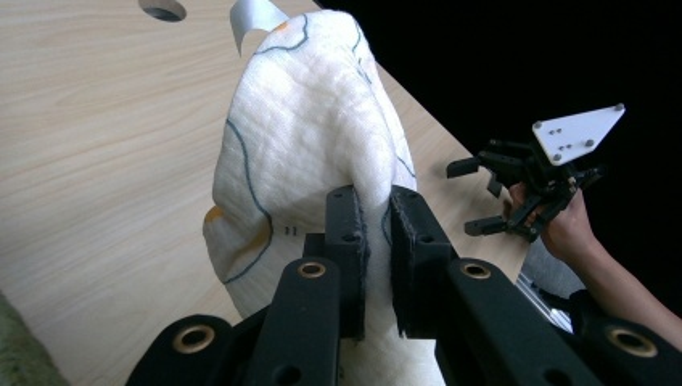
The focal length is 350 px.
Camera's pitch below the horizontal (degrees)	47
